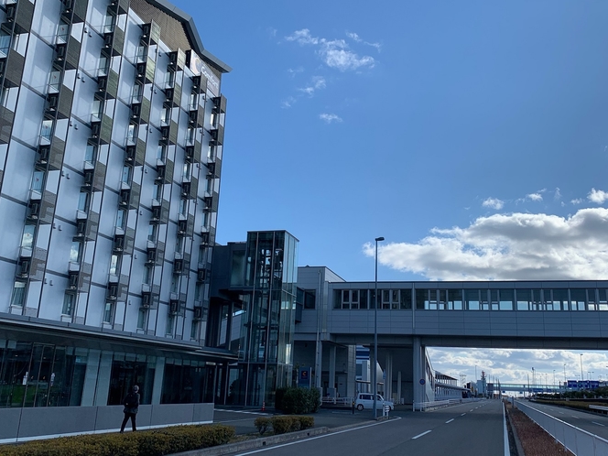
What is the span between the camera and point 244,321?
46039 mm

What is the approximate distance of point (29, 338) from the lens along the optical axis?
1007 inches

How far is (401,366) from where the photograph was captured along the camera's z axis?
253 feet

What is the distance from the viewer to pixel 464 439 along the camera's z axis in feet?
71.9

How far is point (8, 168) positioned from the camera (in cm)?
3161

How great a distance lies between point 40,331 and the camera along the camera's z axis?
24.0m

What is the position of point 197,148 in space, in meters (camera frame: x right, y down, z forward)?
(-9.38, -6.99, 49.19)

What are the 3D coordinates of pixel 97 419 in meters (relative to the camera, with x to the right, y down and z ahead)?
(-6.58, 6.13, 17.97)

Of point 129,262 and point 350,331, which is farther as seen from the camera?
point 350,331

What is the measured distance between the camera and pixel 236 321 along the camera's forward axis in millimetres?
58453

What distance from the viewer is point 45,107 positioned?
3402 cm

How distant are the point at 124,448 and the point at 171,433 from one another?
1802 mm

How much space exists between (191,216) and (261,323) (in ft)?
36.5

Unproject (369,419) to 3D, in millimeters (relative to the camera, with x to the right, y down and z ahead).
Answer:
(4036, 11798, 33708)

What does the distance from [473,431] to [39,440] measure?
814 inches

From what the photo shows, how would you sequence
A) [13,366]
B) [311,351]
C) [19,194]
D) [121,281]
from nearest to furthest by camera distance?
1. [13,366]
2. [19,194]
3. [121,281]
4. [311,351]

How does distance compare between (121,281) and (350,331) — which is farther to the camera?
(350,331)

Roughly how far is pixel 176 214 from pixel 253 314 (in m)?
10.5

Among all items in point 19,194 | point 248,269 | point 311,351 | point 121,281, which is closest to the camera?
point 19,194

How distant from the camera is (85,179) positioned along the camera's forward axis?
3706 centimetres

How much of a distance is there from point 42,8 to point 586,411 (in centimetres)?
6383

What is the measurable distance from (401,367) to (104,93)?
184 feet

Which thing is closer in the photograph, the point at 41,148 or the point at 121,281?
the point at 41,148
